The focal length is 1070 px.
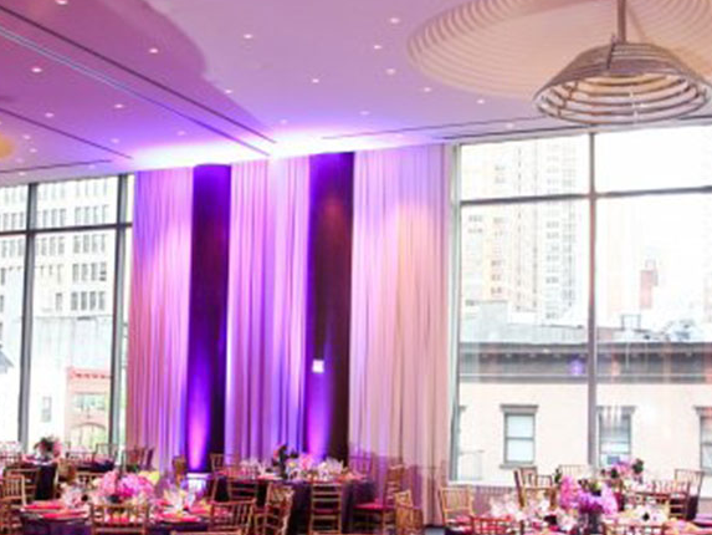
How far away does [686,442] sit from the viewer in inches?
514

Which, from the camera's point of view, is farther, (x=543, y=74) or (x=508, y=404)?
(x=508, y=404)

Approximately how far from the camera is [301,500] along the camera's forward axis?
1156 centimetres

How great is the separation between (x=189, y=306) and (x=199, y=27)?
21.0 ft

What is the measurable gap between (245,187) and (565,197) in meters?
4.61

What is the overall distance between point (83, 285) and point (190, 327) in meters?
3.05

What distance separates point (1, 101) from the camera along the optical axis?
40.8 feet

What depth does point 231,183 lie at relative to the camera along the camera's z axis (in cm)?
1569

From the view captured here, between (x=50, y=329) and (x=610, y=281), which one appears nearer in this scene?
(x=610, y=281)

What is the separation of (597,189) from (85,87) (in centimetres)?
638

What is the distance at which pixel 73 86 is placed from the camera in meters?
11.8

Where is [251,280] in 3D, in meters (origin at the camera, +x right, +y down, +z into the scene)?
(-1.51, 0.20, 15.31)

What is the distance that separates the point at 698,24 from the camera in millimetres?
10103

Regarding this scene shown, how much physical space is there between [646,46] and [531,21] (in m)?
1.67

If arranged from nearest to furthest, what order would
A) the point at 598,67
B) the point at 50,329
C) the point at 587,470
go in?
1. the point at 598,67
2. the point at 587,470
3. the point at 50,329

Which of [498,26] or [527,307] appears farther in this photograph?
[527,307]

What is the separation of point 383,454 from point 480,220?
3.35 meters

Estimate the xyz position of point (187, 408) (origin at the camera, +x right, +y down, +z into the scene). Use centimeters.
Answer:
(-245, 204, 1523)

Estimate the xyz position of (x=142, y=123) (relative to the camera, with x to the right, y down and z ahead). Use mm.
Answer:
(-2682, -1772, 13398)

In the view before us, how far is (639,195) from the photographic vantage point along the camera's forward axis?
44.2 ft

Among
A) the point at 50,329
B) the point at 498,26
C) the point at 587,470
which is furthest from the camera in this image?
the point at 50,329

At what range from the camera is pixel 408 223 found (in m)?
14.3

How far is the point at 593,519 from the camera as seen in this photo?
7.40 metres
